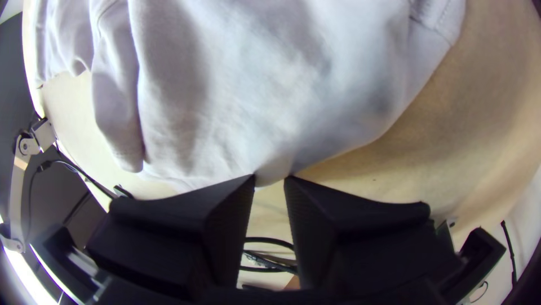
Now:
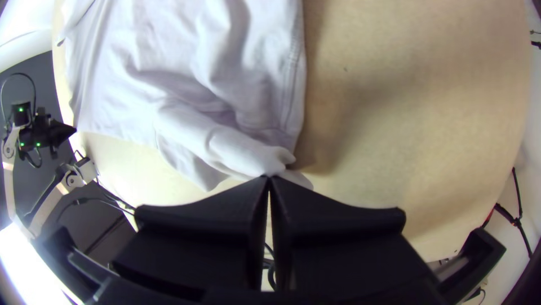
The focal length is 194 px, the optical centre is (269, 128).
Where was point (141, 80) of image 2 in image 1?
out of view
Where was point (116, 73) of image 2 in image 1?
out of view
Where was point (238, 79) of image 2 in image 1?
out of view
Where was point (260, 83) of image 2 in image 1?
out of view
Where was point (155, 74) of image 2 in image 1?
out of view
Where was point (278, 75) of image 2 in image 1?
out of view
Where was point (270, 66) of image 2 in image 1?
out of view
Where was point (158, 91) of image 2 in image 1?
out of view
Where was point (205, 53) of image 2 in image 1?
out of view
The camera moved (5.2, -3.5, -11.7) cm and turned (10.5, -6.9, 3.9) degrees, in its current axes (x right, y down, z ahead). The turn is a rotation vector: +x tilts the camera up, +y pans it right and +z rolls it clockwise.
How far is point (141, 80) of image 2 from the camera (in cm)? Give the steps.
Same point in image 1: out of view, so can't triangulate
Depth: about 17.7 cm
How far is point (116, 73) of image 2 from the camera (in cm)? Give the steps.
Same point in image 1: out of view, so can't triangulate
Depth: about 19.0 cm
